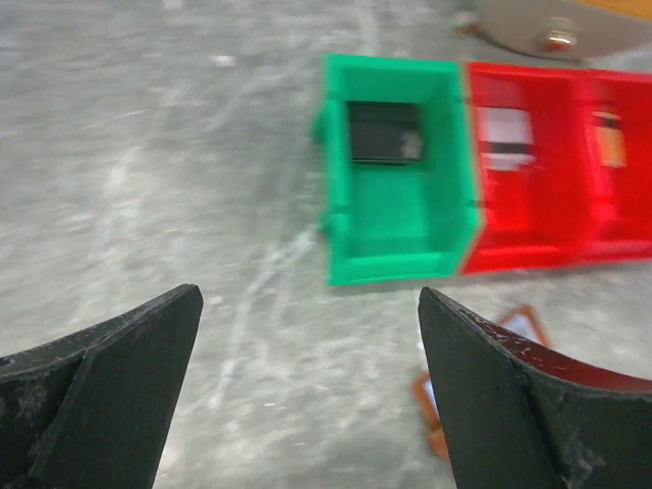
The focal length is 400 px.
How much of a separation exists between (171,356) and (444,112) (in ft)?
1.026

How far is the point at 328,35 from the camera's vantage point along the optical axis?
1.305ft

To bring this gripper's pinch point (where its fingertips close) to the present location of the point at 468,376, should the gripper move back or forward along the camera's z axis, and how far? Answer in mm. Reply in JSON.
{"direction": "back", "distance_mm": 51}

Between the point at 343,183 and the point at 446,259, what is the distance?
11.8 cm

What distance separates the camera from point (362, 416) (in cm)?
36.3

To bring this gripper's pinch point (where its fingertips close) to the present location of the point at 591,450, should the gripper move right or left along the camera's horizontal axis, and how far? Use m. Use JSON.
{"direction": "right", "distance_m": 0.037}

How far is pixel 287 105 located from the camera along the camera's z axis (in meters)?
0.381

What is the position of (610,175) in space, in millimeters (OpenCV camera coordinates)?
(326, -81, 450)

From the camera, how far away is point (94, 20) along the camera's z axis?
351 mm

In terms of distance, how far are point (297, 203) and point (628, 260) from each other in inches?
13.75

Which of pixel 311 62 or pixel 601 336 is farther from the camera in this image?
pixel 601 336

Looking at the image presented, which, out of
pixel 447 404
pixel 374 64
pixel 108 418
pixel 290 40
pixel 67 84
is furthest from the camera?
pixel 290 40

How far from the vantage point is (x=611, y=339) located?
1.409 ft

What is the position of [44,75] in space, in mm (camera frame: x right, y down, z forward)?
(-240, -146, 337)

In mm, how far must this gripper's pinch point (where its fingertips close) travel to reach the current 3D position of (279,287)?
216

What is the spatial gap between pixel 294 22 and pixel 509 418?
0.410 metres

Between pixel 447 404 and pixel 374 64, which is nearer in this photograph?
pixel 447 404

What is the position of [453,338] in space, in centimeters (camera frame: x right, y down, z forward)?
(3.5, 2.5, 10.9)

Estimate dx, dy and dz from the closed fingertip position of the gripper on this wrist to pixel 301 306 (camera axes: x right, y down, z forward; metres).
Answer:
(-0.023, 0.035, 0.213)

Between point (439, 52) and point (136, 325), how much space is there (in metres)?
0.430

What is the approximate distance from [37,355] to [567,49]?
50.4 cm

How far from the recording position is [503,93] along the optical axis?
37.7 centimetres

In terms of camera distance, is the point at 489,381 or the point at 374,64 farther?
the point at 374,64

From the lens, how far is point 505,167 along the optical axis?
417mm

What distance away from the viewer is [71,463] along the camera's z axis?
74 mm

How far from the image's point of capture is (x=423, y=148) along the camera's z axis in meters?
0.384

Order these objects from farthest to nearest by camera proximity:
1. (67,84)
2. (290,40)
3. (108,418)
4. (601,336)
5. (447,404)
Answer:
(601,336) > (290,40) > (67,84) > (447,404) > (108,418)
